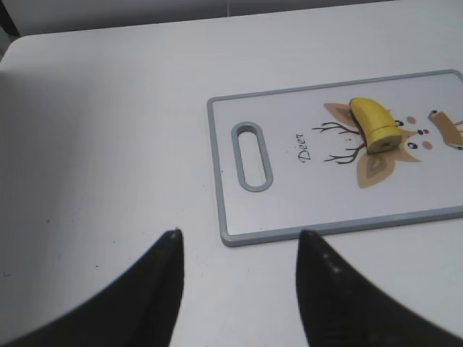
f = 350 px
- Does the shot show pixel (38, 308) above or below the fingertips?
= Below
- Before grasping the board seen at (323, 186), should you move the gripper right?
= Yes
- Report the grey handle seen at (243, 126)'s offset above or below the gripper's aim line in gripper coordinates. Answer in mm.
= down: 48
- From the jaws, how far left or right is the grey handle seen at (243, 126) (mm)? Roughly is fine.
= right: 10
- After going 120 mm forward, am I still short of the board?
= Yes
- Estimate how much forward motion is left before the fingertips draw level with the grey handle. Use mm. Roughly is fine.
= 336
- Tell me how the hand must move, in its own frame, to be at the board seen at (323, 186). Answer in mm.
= right: 96, down: 92, forward: 252
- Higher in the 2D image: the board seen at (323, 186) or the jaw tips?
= The board seen at (323, 186)
